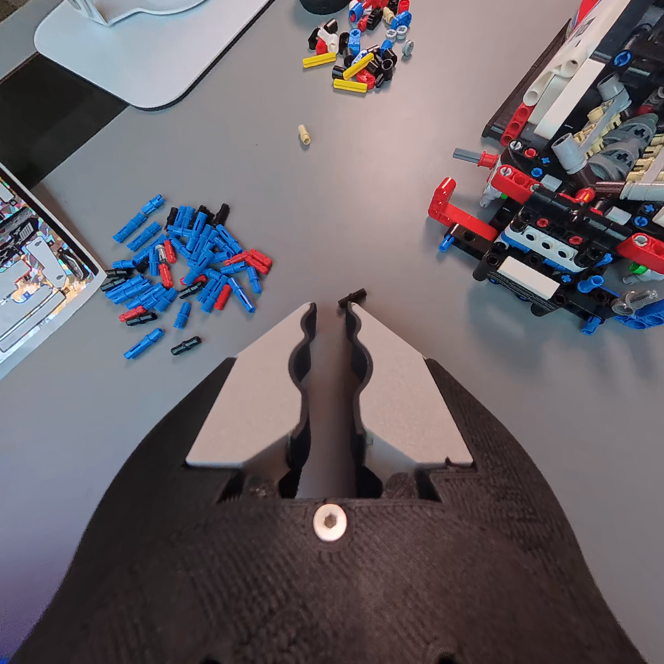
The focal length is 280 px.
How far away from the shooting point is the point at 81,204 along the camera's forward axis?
19.2 cm

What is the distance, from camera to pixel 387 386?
84 mm

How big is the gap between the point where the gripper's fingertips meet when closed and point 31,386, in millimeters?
183

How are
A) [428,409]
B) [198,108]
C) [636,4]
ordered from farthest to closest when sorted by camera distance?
[198,108], [636,4], [428,409]

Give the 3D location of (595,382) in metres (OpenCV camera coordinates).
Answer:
(0.128, 0.024, 0.135)

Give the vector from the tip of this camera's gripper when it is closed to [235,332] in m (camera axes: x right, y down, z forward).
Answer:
(-0.055, 0.015, 0.007)

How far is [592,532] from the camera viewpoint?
121 mm

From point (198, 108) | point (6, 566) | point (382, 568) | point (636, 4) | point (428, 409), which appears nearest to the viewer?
point (382, 568)

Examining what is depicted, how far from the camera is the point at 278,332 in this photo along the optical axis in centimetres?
10.8

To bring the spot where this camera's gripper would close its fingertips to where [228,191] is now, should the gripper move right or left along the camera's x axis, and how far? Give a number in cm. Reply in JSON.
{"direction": "left", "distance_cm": 6.8}

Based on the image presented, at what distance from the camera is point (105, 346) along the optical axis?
166 mm

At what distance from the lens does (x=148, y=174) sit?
0.631 feet

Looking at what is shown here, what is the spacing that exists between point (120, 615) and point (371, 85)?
0.851 feet

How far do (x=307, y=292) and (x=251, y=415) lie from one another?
3.85 inches

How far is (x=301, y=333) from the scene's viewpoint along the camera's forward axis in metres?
0.107

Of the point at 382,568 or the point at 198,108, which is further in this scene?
the point at 198,108

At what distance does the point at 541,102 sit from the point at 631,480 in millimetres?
185

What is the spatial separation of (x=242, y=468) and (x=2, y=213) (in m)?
0.247

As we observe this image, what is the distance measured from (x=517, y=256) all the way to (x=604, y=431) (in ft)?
0.302

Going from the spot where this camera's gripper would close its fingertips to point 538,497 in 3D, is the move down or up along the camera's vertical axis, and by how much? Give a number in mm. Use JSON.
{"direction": "down", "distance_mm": 49}

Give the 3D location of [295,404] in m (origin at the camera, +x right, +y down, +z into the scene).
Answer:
(-0.010, 0.020, 0.078)

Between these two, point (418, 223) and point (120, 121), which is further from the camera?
point (120, 121)

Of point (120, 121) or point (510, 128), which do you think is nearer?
point (510, 128)

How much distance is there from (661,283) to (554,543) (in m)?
0.169

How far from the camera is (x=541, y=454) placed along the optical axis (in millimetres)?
130

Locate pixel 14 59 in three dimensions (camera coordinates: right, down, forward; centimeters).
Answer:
(-26.6, -22.9, 23.4)

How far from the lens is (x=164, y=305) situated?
164mm
